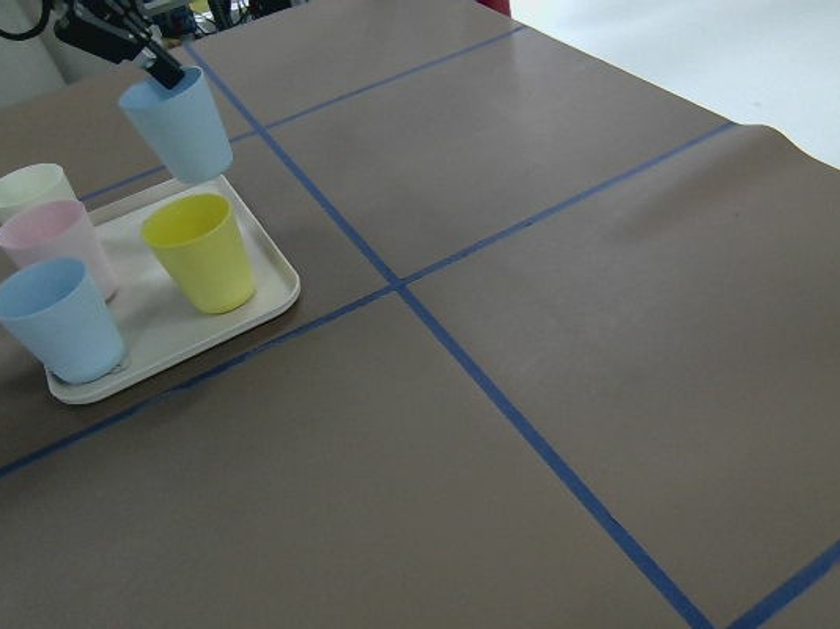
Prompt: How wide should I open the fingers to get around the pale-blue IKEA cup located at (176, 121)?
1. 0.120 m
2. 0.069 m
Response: 2.

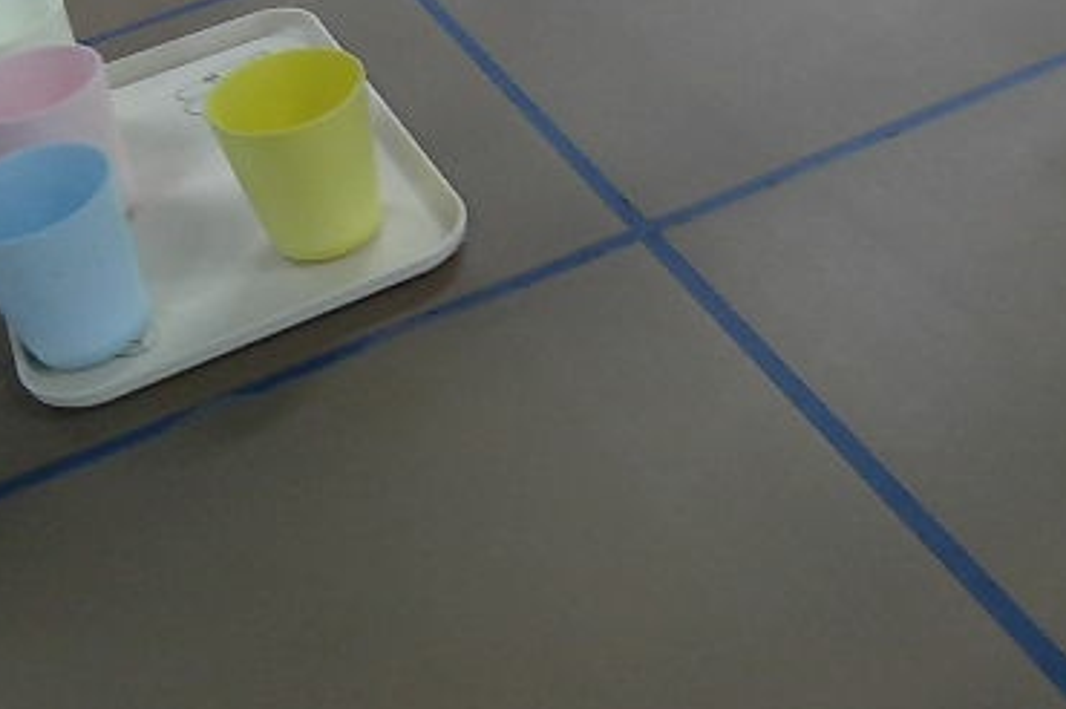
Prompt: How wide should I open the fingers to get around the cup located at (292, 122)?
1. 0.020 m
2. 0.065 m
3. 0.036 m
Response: 2.

